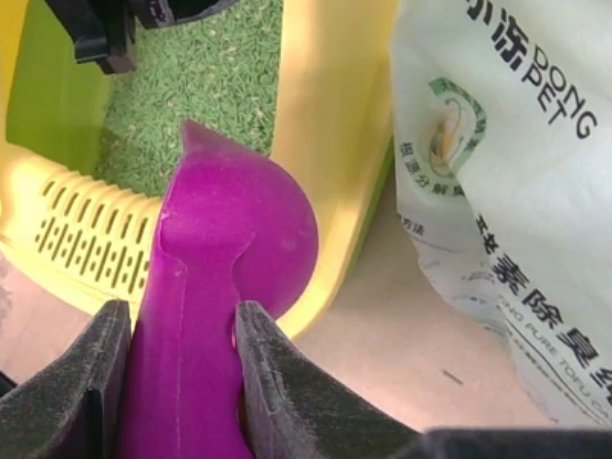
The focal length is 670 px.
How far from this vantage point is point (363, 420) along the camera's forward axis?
8.3 cm

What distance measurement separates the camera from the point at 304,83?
290mm

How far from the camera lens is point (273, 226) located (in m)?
0.185

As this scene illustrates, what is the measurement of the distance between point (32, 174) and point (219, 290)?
315mm

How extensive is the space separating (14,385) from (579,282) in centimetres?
48.7

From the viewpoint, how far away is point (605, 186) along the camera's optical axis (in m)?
0.169

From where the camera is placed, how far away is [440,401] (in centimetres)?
38.5

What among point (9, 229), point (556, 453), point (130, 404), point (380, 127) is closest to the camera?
point (556, 453)

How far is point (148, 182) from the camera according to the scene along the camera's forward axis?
0.470 meters

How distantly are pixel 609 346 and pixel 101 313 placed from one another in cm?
13.0

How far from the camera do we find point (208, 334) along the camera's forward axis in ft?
0.421

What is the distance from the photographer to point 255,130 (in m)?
0.413

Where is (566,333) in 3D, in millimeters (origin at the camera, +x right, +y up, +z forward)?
(70, -29, 195)

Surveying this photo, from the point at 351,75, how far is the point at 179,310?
0.611 ft

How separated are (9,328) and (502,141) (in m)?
0.464

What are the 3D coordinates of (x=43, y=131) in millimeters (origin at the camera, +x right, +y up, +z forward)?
(-187, 70, 450)

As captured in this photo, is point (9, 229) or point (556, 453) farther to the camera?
point (9, 229)

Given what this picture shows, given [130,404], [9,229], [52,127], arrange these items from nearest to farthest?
[130,404], [9,229], [52,127]

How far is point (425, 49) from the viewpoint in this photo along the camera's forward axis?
0.782 feet

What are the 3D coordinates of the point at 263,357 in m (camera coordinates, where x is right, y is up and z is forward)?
(-0.007, -0.021, 0.108)

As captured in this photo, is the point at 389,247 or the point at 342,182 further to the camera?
the point at 389,247

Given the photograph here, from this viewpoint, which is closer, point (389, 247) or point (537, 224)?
point (537, 224)

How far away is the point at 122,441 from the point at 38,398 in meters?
0.024
